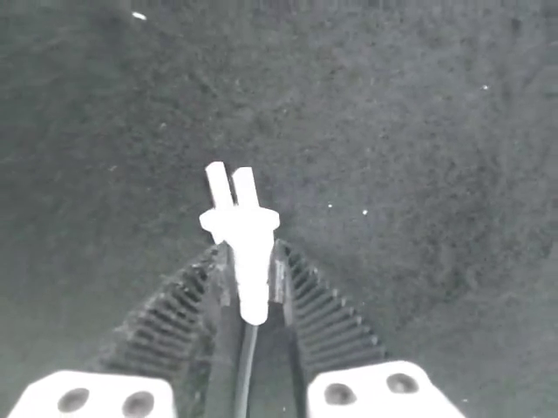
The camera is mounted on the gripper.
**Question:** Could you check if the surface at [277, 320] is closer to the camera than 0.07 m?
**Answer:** No.

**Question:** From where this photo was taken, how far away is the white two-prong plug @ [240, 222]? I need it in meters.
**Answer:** 0.12 m.

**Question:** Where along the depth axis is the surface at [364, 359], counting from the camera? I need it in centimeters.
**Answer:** 8 cm.

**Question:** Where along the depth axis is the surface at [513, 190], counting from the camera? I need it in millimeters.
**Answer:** 132 mm.

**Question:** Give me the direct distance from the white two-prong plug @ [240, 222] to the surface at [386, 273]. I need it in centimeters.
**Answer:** 6 cm.

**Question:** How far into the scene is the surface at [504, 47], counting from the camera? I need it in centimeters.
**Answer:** 12 cm.

